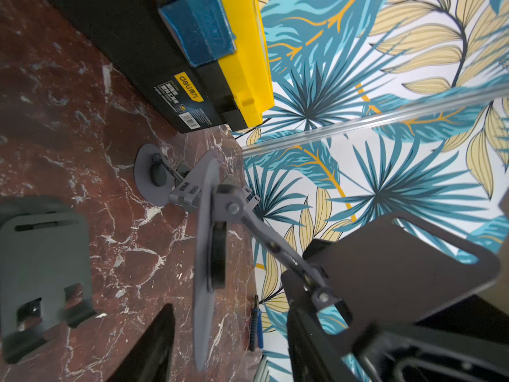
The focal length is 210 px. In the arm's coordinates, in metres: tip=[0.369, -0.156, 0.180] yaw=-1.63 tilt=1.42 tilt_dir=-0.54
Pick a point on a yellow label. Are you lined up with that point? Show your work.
Yellow label: pixel (182, 77)
Going straight down, the gripper lands at: (10, 321)
Gap right in the image ≈ 0.025 m
Gap up in the image ≈ 0.261 m
Image right, in the arm's axes = (cos(yaw), sin(yaw)) = (cos(-1.63), sin(-1.63)) = (-0.059, -0.998)
Image up, in the arm's axes = (-sin(yaw), cos(yaw)) = (0.998, -0.059)
Move = gap right · image right + gap up · image up = 0.025 · (-0.059, -0.998) + 0.261 · (0.998, -0.059) = (0.259, -0.040) m
Target = tip + move = (0.369, -0.156) + (0.259, -0.040) = (0.628, -0.196) m
Length of the move = √(0.259² + (-0.040)²) = 0.262 m
Lined up (within 0.02 m)? 0.262 ≥ 0.02, so no
